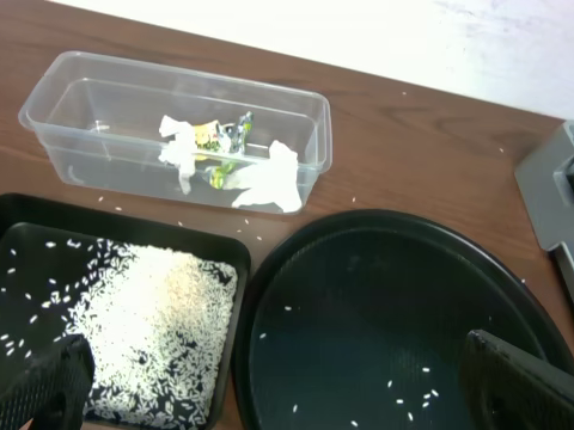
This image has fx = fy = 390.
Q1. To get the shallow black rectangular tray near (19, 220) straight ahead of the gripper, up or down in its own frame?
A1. Down

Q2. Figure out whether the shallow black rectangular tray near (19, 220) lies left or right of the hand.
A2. Left

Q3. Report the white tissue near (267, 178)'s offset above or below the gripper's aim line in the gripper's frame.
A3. Down: 3.1 inches

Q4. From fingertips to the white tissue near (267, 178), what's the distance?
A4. 13.6 inches

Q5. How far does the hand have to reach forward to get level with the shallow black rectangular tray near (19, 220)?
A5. 11.6 inches

